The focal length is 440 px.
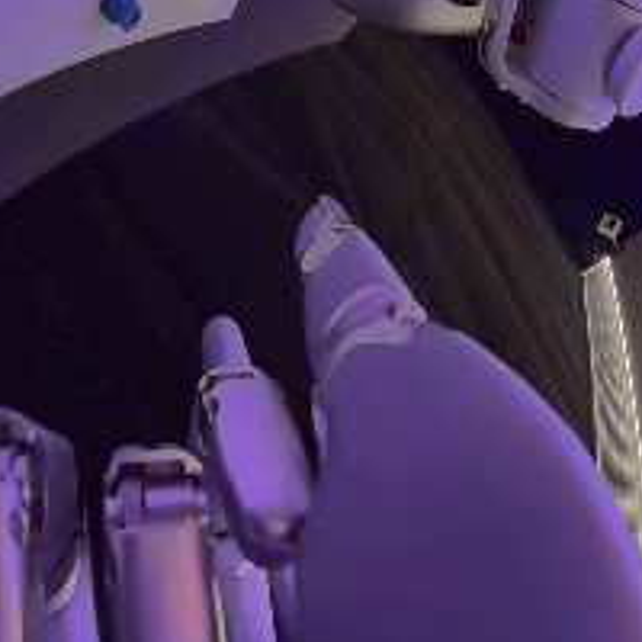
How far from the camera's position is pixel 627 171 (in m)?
2.434

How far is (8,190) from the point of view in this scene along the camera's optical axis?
0.288m

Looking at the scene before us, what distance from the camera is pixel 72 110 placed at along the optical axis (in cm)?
30.3

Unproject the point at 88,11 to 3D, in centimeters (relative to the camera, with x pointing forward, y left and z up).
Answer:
(23.1, 14.5, 16.0)

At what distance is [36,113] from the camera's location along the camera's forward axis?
0.873ft

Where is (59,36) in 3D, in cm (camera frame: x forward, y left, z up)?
(22.5, 16.1, 14.6)

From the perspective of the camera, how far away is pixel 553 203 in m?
2.703

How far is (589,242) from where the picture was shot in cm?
269.7

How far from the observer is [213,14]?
365 millimetres

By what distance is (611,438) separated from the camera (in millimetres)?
1704

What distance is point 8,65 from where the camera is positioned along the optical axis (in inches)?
7.97
